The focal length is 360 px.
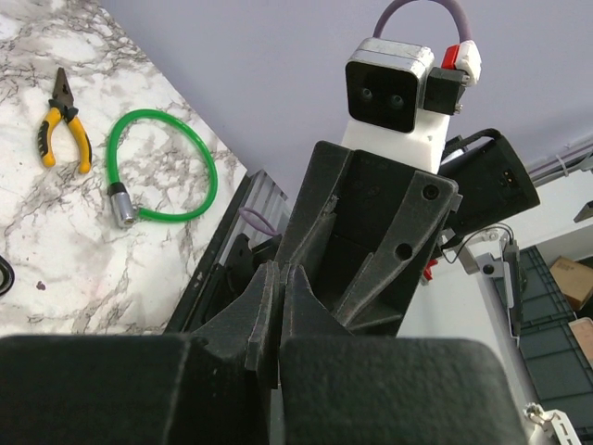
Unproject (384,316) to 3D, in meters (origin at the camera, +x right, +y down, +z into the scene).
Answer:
(0.045, 0.047, 0.190)

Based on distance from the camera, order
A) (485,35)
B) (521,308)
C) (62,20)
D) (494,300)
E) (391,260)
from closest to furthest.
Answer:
(391,260) < (62,20) < (485,35) < (521,308) < (494,300)

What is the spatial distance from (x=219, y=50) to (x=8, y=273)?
49.8 centimetres

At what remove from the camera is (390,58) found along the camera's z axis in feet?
0.604

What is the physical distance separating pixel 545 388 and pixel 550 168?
1785 mm

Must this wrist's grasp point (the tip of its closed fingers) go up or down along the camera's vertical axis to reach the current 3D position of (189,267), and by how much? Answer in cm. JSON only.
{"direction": "down", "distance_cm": 4.0}

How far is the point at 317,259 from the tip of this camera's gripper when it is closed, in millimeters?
62

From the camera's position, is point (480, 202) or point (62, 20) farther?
point (62, 20)

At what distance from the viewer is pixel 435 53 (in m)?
0.593

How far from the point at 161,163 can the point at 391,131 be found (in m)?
0.453

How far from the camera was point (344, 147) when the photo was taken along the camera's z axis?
0.200 m

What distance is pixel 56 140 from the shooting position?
0.437 m

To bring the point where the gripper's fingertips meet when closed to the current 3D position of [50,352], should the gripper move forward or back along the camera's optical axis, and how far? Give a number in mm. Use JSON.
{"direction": "back", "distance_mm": 115}

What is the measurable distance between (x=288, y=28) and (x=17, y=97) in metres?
0.414

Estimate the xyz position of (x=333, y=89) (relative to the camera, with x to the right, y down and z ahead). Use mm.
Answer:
(62, -256, 676)

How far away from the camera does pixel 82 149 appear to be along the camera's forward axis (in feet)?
1.476

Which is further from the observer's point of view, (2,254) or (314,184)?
(2,254)

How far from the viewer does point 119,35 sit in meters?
0.616

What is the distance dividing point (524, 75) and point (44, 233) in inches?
28.52

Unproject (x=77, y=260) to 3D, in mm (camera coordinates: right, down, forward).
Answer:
(-246, 37, 398)

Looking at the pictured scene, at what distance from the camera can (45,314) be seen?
0.351 meters

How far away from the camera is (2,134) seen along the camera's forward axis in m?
0.390

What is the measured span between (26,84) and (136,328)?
0.325 m

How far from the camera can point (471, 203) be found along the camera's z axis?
26.2 centimetres

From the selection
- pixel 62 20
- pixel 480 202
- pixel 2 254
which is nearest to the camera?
pixel 480 202

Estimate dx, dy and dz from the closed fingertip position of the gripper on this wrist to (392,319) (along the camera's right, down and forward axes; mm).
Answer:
(56, 30, 44)

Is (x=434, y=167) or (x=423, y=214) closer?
(x=423, y=214)
